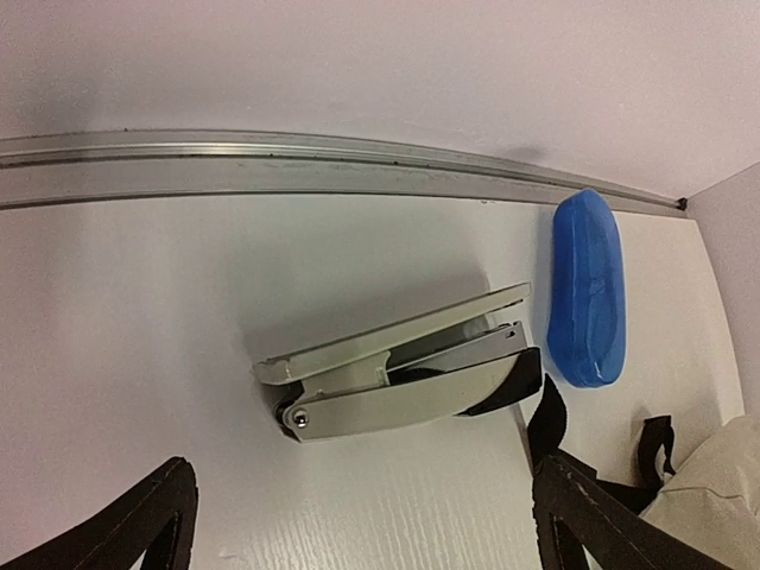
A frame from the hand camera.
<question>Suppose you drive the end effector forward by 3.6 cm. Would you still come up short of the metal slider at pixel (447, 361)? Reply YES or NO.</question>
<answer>YES.</answer>
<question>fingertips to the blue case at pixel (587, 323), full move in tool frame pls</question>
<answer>In gripper coordinates, the offset from the fingertips to the blue case at pixel (587, 323) is 13.7 cm to the right, 3.8 cm down and 13.4 cm forward.</answer>
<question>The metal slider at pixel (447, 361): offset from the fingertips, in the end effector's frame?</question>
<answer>Go 3.4 cm to the right, 2.4 cm down and 8.3 cm forward.</answer>
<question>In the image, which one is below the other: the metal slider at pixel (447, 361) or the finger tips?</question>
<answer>In the image, the finger tips are below the metal slider at pixel (447, 361).</answer>
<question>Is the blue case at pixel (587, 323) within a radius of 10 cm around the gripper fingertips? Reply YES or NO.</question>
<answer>NO.</answer>
